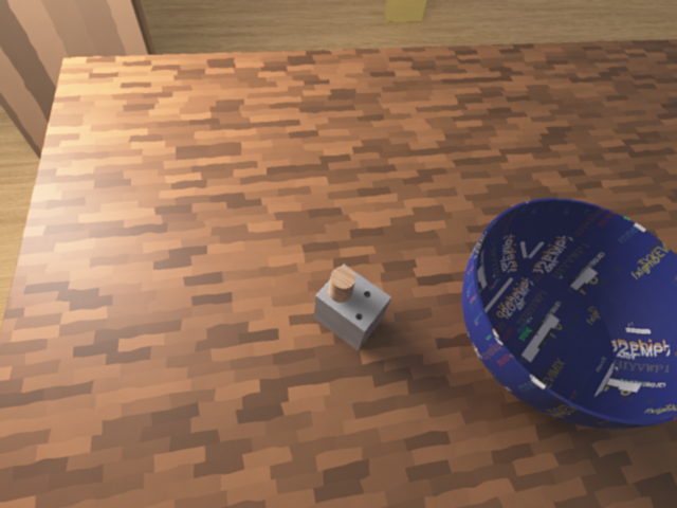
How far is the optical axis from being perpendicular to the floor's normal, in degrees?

58

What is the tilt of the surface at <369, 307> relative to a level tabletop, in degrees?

0

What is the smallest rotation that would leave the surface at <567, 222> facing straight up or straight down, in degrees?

81

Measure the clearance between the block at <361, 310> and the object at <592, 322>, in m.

0.079

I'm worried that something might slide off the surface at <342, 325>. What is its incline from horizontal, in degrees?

90

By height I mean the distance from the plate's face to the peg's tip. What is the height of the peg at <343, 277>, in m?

0.034

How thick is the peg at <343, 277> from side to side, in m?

0.026

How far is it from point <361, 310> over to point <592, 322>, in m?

0.313

